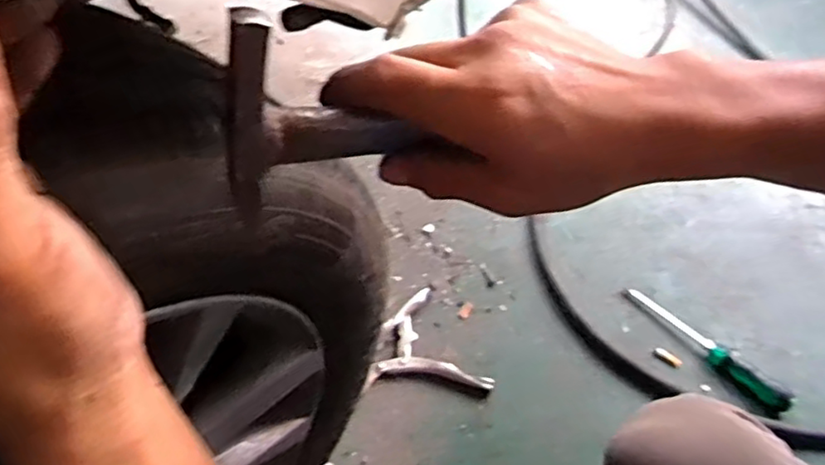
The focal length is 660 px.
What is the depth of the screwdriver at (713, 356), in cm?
93.7
